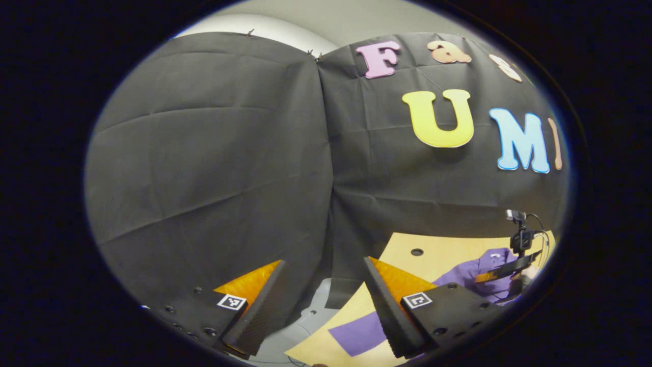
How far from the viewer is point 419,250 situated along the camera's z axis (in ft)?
1.973

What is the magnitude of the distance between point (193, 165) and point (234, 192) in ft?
0.690

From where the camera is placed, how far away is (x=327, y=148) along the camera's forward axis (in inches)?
43.14

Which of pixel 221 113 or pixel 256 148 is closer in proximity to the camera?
pixel 221 113

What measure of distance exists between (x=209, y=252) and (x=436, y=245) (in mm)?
993

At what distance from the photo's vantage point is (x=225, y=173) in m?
0.550

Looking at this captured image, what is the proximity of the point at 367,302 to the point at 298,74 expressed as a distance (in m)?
1.447

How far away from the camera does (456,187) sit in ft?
2.007

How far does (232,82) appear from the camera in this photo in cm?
52.8

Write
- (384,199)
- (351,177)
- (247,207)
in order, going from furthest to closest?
(351,177) → (384,199) → (247,207)

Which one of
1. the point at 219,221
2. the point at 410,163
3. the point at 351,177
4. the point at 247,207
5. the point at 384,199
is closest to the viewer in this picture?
the point at 219,221

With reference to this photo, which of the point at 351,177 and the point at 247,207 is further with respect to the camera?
the point at 351,177

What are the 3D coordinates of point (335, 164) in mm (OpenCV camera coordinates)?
(62, -158, 1081)

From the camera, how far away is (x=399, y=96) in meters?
0.754

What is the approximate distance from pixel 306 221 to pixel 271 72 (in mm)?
1057

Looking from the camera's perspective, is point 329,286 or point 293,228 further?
point 329,286

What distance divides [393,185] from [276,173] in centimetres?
62.6

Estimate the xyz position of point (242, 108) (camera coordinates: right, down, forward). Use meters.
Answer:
(-0.390, -0.401, 0.598)

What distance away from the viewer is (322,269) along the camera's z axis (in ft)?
3.488

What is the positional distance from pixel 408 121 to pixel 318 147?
0.586 metres

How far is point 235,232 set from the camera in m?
0.561

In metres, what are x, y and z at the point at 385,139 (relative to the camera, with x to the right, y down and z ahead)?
(0.341, -0.293, 0.848)

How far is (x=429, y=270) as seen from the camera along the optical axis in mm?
452
